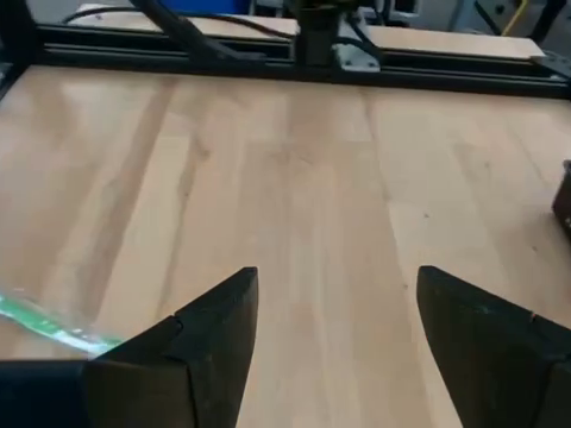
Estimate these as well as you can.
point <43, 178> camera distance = 36.8 centimetres
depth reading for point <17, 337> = 27.0 centimetres
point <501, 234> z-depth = 35.5 centimetres
